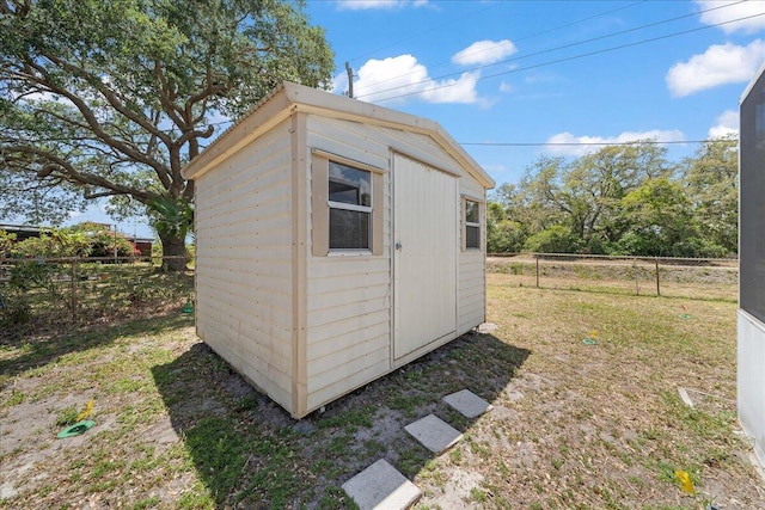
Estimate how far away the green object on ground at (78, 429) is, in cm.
257.0
